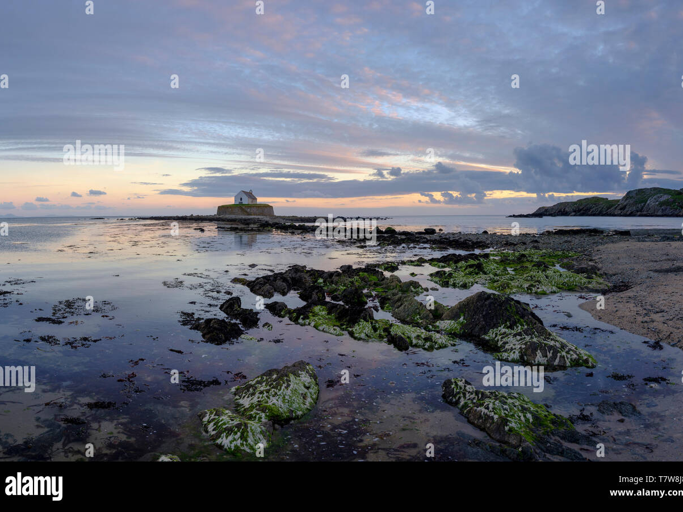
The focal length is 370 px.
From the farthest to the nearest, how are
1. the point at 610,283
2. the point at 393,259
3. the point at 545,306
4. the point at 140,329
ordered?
1. the point at 393,259
2. the point at 610,283
3. the point at 545,306
4. the point at 140,329

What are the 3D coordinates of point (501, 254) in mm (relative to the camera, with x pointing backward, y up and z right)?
(-35790, 177, 15583)

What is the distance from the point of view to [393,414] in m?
8.19

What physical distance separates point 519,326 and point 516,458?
276 inches

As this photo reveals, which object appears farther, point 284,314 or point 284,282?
point 284,282

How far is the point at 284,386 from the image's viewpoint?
8812 millimetres

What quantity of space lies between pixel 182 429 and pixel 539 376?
30.0 feet

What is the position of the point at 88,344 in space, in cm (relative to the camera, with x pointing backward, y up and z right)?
(-1264, -301, -862)

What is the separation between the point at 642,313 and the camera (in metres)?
14.6

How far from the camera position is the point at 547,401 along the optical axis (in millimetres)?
8746

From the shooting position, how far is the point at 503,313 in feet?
44.1

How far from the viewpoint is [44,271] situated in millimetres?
27806

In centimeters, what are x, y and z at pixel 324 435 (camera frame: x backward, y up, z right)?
(-744, -362, -34)

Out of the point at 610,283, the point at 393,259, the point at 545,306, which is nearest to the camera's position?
the point at 545,306

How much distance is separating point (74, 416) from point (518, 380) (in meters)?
10.8

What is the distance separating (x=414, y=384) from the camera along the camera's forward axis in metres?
9.73

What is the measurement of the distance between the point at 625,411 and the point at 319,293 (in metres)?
13.6

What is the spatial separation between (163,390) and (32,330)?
27.8 ft

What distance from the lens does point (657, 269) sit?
2279cm

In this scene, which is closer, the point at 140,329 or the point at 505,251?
the point at 140,329

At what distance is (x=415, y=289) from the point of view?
2048cm

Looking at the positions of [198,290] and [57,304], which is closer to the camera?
[57,304]
